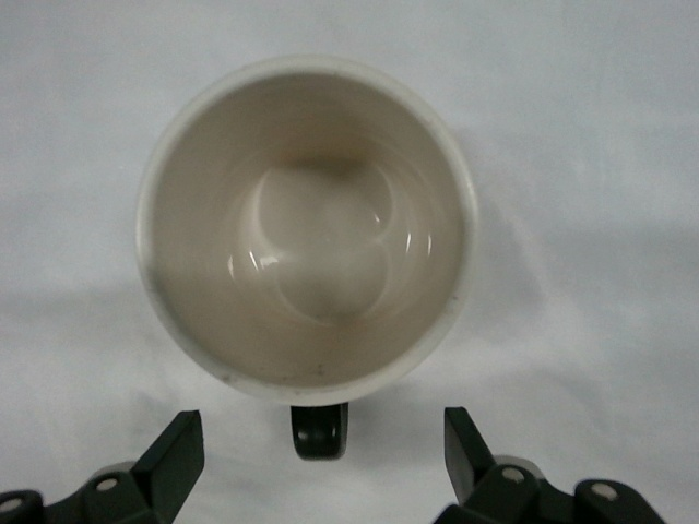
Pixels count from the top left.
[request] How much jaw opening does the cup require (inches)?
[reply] 4.6 in.
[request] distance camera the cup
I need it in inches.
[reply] 7.3 in.
